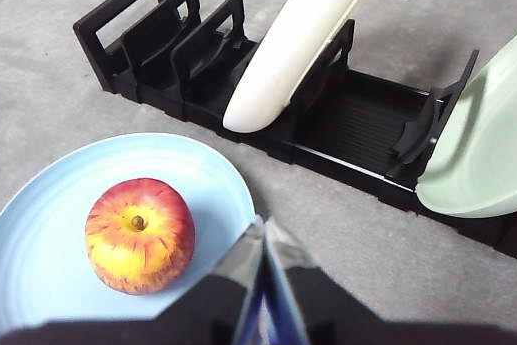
The photo places the cream plate located at x=317, y=16 at a depth of 25 cm.
Between the rack and the apple, the one lying at greater depth is the rack.
The real-world width of the apple is close to 7 cm.
